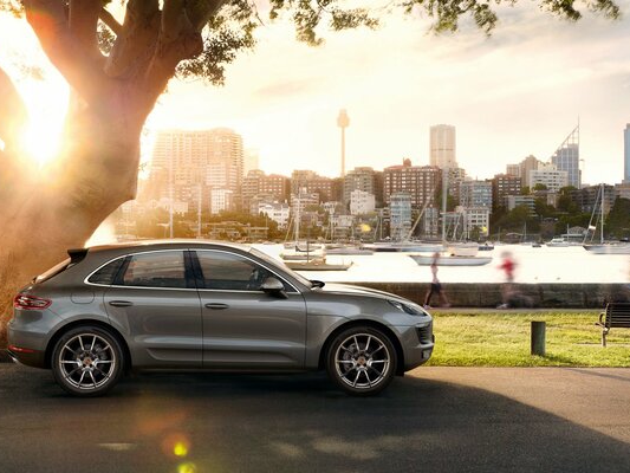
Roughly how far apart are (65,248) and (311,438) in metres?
6.80

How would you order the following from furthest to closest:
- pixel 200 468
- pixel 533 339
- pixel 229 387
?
pixel 533 339 → pixel 229 387 → pixel 200 468

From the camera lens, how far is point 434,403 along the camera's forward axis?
289 inches

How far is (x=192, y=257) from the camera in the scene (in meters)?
7.79

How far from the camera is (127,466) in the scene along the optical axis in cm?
521

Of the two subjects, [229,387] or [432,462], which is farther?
[229,387]

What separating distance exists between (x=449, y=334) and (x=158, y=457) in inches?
393

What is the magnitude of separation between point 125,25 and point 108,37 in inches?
268

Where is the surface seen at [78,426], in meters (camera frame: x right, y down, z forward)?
(-2.01, 1.61, 6.32)

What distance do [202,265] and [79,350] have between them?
151cm

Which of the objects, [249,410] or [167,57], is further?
[167,57]

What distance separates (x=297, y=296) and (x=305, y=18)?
31.8ft

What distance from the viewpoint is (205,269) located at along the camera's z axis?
7.74 m

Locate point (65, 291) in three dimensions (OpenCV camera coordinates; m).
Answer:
(-2.55, 0.56, 7.61)

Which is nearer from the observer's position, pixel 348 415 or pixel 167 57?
pixel 348 415

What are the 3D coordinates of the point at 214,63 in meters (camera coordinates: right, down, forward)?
(-2.32, -4.00, 17.21)

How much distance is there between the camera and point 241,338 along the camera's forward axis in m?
7.56

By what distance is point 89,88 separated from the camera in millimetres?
11125

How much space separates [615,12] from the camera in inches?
480

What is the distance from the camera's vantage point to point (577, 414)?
6920 millimetres

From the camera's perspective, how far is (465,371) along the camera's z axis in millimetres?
9212

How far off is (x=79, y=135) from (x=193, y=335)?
500 centimetres

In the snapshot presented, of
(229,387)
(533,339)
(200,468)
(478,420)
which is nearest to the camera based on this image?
(200,468)
